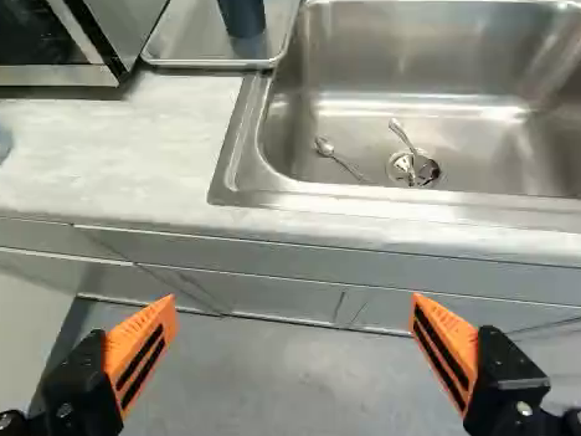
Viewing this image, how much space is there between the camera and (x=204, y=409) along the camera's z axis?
1.03 meters

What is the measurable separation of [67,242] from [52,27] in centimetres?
30.1

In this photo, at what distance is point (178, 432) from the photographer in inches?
39.60

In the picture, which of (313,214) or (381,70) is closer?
(313,214)

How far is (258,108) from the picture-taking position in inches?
17.55

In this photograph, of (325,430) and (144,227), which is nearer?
(144,227)

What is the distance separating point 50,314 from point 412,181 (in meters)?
1.35

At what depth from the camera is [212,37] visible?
1.755 feet

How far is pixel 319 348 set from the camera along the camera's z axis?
1097 mm

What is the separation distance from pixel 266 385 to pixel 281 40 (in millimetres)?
1064

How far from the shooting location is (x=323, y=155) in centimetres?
66.6

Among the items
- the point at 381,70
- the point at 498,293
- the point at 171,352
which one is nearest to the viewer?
the point at 498,293

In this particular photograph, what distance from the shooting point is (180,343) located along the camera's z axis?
3.757ft

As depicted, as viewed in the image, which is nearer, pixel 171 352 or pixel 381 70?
pixel 381 70

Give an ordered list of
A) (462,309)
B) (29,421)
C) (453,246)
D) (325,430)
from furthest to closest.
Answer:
(325,430) > (462,309) > (453,246) > (29,421)

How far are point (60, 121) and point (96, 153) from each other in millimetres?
107

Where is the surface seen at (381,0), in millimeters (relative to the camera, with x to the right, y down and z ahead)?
(165, -393, 551)

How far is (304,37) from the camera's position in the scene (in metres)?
0.58

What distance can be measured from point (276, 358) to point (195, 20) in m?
1.05

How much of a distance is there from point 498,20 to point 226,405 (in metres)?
1.30

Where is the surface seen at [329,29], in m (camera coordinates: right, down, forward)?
(0.076, -0.370, 0.598)

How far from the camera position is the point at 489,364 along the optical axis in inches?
4.35

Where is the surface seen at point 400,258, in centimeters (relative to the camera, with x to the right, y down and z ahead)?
(13.5, 5.1, 36.3)
